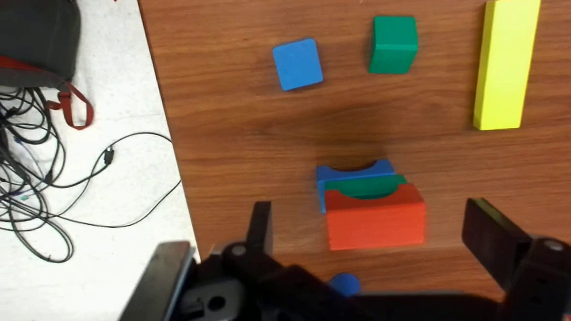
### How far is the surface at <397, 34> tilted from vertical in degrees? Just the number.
44

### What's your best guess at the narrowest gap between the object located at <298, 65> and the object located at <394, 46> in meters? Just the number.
0.037

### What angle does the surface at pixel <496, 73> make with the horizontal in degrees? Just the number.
3

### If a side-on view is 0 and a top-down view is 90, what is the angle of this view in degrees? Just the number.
67

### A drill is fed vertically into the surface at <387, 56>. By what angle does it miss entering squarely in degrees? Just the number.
45

